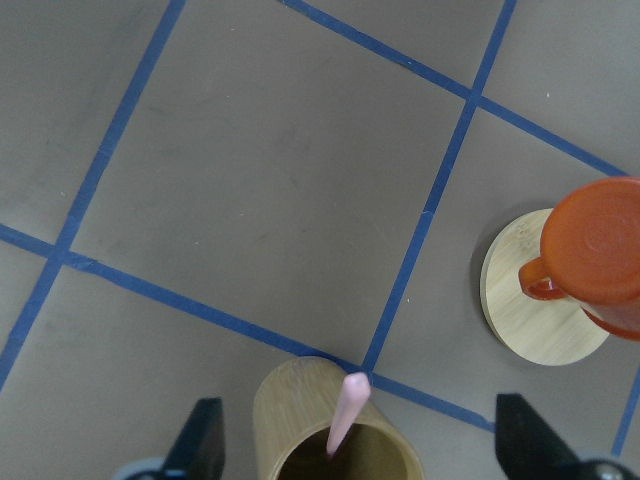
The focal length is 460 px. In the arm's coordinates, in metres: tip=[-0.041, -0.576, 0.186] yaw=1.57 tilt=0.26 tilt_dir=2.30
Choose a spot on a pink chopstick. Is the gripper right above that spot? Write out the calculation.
Pink chopstick: at (342, 413)
Where the gripper would land: (355, 409)
Error right in the image ≈ -0.003 m
Error up in the image ≈ -0.003 m
Image right, in the arm's axes = (cos(yaw), sin(yaw)) = (cos(1.57), sin(1.57)) = (0.001, 1.000)
Image up, in the arm's axes = (-sin(yaw), cos(yaw)) = (-1.000, 0.001)
Move = error right * image right + error up * image up = -0.003 * (0.001, 1.000) + (-0.003) * (-1.000, 0.001) = (0.003, -0.003) m
Target = tip + move = (-0.041, -0.576) + (0.003, -0.003) = (-0.038, -0.579) m
Distance to move = sqrt(0.003^2 + (-0.003)^2) = 0.004 m
Lined up (within 0.02 m)? 0.004 < 0.02, so yes
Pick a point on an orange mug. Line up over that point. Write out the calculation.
Orange mug: at (599, 240)
Where the gripper would land: (355, 409)
Error right in the image ≈ 0.136 m
Error up in the image ≈ 0.062 m
Image right, in the arm's axes = (cos(yaw), sin(yaw)) = (cos(1.57), sin(1.57)) = (0.001, 1.000)
Image up, in the arm's axes = (-sin(yaw), cos(yaw)) = (-1.000, 0.001)
Move = error right * image right + error up * image up = 0.136 * (0.001, 1.000) + 0.062 * (-1.000, 0.001) = (-0.062, 0.136) m
Target = tip + move = (-0.041, -0.576) + (-0.062, 0.136) = (-0.103, -0.440) m
Distance to move = sqrt((-0.062)^2 + 0.136^2) = 0.149 m
Lined up before the move (within 0.02 m)? 0.149 >= 0.02, so no
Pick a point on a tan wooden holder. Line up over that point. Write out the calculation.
Tan wooden holder: at (285, 410)
Where the gripper would land: (355, 409)
Error right in the image ≈ -0.014 m
Error up in the image ≈ -0.028 m
Image right, in the arm's axes = (cos(yaw), sin(yaw)) = (cos(1.57), sin(1.57)) = (0.001, 1.000)
Image up, in the arm's axes = (-sin(yaw), cos(yaw)) = (-1.000, 0.001)
Move = error right * image right + error up * image up = -0.014 * (0.001, 1.000) + (-0.028) * (-1.000, 0.001) = (0.028, -0.014) m
Target = tip + move = (-0.041, -0.576) + (0.028, -0.014) = (-0.013, -0.590) m
Distance to move = sqrt(0.028^2 + (-0.014)^2) = 0.031 m
Lined up before the move (within 0.02 m)? 0.031 >= 0.02, so no
